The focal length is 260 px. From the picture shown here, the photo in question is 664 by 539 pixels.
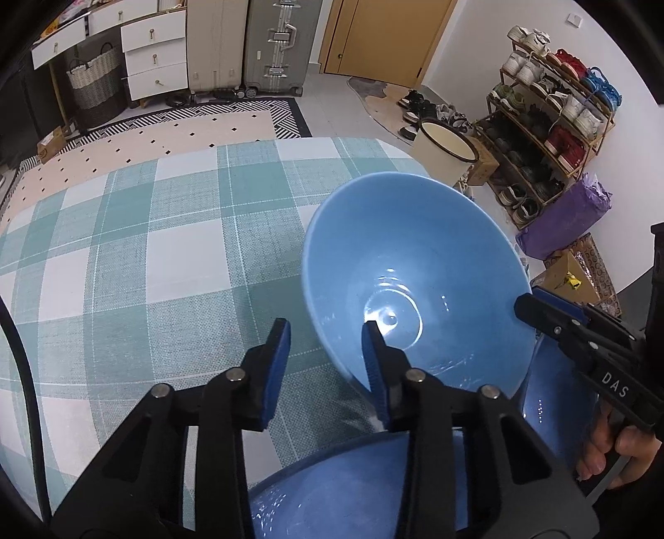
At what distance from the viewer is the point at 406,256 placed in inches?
8.82

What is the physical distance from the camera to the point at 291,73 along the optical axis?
140.1 centimetres

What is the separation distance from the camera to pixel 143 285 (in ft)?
0.670

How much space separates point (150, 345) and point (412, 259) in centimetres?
25.4

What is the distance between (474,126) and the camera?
162.4 cm

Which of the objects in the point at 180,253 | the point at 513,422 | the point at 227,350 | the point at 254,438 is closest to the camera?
the point at 513,422

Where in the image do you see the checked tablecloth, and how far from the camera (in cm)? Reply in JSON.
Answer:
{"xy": [166, 270], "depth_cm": 21.8}

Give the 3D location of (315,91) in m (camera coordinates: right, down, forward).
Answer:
(-0.081, -1.303, 1.655)

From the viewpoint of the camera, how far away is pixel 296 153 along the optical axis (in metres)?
0.345

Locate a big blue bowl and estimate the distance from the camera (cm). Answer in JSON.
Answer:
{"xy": [415, 281], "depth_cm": 22.5}

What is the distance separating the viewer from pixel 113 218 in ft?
0.761

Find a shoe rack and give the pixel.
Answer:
(552, 124)

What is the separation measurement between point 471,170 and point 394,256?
5.180 ft

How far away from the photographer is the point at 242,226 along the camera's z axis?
10.27 inches

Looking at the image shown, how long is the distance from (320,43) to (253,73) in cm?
96.8

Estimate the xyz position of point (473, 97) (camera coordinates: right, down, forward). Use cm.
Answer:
(141.9, -154.9, 175.7)

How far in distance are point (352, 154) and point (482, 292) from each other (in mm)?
279

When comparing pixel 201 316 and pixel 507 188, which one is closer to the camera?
pixel 201 316

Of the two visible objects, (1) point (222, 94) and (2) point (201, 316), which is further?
(1) point (222, 94)

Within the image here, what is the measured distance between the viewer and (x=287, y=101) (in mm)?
1474
